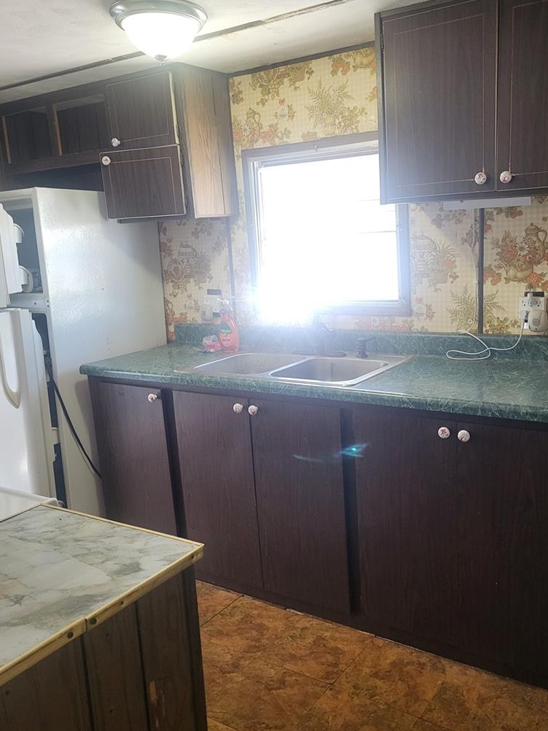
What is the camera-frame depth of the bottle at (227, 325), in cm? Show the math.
Opposite edges: (225, 304), (230, 352)
Real size across the view ≈ 22.7 cm
Size in the image = √((230 - 225)² + (352 - 304)²) = 48 px
Focal length ≈ 660 px
Depth = focal length × real size / size in the image = 660 × 22.7 / 48 = 312.1 cm
